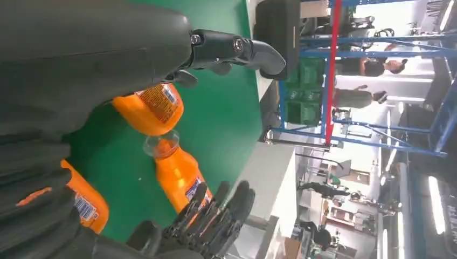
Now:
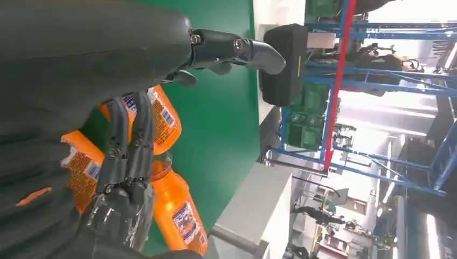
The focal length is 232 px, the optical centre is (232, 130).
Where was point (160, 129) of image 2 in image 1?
[164, 107]
